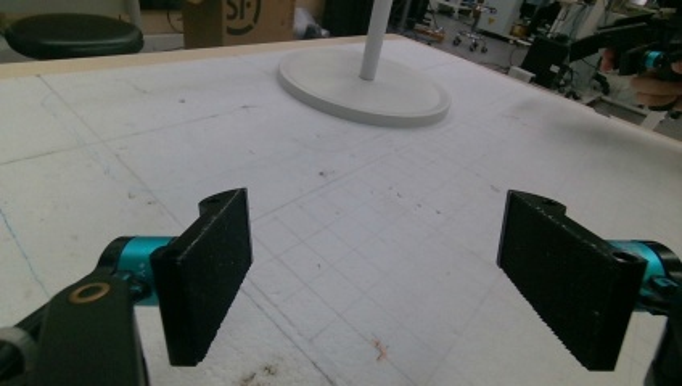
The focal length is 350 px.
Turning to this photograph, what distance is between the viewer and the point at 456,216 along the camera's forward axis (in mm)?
247

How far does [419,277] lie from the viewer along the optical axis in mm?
191

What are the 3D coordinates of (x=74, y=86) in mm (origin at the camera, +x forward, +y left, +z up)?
(297, 228, 91)

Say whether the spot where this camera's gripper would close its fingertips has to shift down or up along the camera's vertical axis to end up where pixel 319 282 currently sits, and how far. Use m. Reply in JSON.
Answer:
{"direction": "down", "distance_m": 0.039}

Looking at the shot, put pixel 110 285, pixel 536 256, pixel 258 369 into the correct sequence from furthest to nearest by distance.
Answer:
pixel 258 369 > pixel 536 256 > pixel 110 285

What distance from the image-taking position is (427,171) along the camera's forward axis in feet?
0.961

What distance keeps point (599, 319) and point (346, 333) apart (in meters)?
0.106

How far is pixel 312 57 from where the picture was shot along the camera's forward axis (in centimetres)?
45.9

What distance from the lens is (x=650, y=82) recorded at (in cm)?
41.2

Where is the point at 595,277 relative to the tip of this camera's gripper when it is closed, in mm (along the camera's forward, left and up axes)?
(-44, -40, -10)

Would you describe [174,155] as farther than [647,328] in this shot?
Yes

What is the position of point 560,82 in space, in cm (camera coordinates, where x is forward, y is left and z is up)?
(273.0, -174.6, 86.3)

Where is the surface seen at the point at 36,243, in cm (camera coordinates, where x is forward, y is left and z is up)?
(16.0, 14.1, -2.4)

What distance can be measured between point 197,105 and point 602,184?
15.59 inches

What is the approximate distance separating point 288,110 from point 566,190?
270 millimetres

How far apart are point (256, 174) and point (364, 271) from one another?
0.105 m

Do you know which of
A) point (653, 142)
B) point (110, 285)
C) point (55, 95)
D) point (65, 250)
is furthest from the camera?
point (653, 142)

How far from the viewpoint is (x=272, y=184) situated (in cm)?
23.6

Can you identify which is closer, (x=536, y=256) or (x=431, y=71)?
(x=536, y=256)

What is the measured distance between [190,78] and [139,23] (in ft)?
5.355

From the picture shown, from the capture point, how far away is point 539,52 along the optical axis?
2.658 meters

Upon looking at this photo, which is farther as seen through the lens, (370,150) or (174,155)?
(370,150)

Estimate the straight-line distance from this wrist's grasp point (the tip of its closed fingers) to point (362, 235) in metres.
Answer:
0.100

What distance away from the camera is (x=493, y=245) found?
0.748 ft

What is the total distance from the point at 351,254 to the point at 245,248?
0.342 ft

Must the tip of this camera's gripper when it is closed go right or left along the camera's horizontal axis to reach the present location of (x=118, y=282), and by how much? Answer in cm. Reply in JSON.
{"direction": "left", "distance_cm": 5.2}

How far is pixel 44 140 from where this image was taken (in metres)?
0.226
